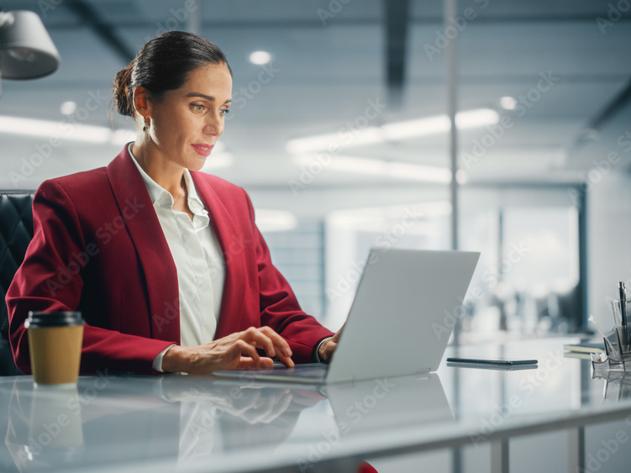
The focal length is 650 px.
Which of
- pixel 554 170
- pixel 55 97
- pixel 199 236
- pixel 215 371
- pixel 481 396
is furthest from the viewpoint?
pixel 554 170

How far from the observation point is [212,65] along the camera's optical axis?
1.52 metres

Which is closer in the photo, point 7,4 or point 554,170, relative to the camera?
point 7,4

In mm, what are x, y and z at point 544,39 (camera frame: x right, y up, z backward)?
(1261, 1084, -3676)

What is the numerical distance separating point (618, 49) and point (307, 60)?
5.74ft

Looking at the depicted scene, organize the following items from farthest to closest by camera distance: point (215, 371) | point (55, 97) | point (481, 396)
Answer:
point (55, 97) → point (215, 371) → point (481, 396)

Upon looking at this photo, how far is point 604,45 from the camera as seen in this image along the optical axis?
370cm

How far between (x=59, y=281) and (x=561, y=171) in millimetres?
3483

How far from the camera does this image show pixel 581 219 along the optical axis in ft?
13.6

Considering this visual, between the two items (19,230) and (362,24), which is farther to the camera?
(362,24)

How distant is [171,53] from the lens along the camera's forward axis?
1483mm

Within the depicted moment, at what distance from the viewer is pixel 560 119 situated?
3911 millimetres

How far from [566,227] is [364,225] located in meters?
1.48

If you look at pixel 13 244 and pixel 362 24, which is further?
pixel 362 24

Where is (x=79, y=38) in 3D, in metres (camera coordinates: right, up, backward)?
(-1.19, 1.00, -3.24)

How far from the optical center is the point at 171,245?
1.48 metres

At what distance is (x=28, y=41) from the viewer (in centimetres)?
117

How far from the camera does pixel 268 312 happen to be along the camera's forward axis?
1591 mm

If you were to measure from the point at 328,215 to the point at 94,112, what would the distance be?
130cm

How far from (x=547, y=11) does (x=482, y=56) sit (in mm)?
417

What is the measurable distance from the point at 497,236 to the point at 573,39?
115 cm

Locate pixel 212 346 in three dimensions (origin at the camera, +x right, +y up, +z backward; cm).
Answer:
(-18, -19, -111)

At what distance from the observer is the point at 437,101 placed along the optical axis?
11.8 feet
